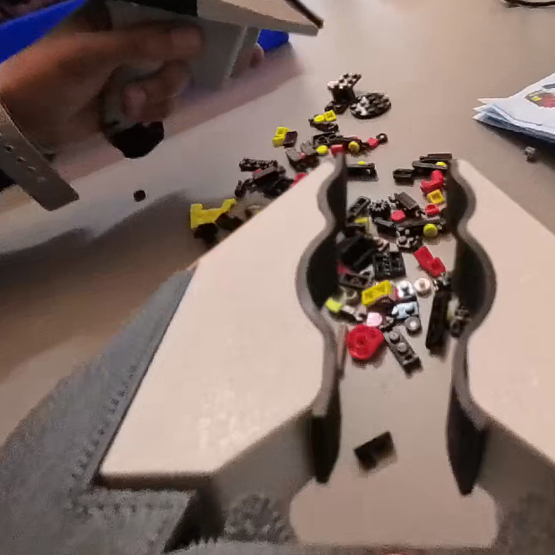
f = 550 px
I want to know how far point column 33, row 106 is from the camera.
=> The depth is 34.5 cm.
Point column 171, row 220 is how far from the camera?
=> I'd say 39.1 cm.
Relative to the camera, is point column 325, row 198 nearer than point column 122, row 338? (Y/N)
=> N.
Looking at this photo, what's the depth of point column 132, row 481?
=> It's about 7.1 cm away.
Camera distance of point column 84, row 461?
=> 7.4 cm, roughly.
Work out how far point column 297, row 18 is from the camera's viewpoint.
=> I'd estimate 29.3 cm.
